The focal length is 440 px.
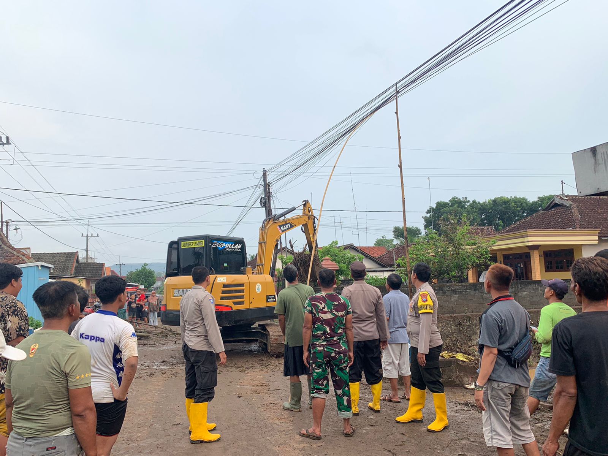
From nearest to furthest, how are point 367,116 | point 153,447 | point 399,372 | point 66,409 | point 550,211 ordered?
point 66,409, point 153,447, point 399,372, point 367,116, point 550,211

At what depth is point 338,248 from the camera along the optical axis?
23359 mm

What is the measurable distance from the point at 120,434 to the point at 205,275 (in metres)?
2.23

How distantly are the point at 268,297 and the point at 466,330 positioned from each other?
4619mm

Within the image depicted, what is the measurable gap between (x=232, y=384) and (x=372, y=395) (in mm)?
2603

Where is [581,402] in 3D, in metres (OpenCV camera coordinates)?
(1.53, 0.96, 2.43)

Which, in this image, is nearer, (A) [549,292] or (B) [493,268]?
(B) [493,268]

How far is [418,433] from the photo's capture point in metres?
4.95

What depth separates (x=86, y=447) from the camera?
102 inches

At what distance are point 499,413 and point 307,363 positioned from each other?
2.03 metres

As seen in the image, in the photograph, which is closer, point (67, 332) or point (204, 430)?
point (67, 332)

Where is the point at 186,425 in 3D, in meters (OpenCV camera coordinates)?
(-1.49, 2.51, 5.60)

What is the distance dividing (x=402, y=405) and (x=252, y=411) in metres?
2.06

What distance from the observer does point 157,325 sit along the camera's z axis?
18828mm

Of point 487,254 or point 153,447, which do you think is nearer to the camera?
point 153,447

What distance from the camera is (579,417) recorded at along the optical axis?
2.42 meters

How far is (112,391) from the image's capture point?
3.28m

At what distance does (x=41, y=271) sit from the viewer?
15.6m

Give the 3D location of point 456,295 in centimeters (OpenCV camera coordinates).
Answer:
(438, 194, 1266)

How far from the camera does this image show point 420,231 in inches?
2112

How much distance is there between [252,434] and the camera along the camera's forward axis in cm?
512

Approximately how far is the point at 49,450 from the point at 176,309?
765cm

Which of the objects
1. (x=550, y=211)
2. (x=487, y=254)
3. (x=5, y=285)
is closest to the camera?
(x=5, y=285)
